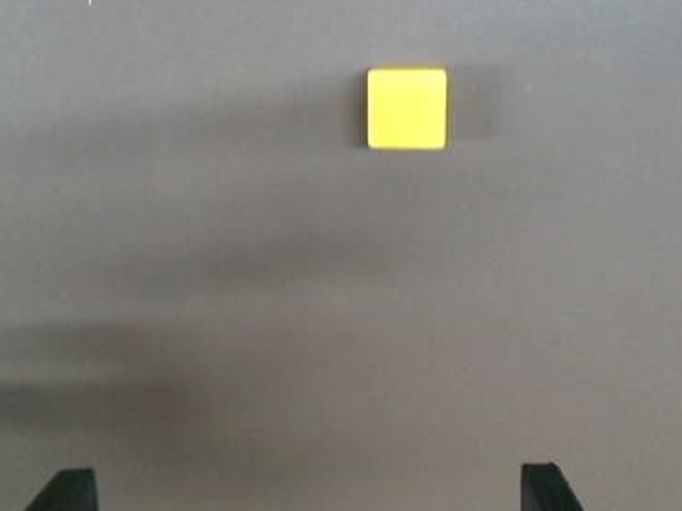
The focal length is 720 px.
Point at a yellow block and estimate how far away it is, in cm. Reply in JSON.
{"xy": [409, 97], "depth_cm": 46.5}
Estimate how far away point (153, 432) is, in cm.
59.5
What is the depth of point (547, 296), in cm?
53.7
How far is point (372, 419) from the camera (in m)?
0.576
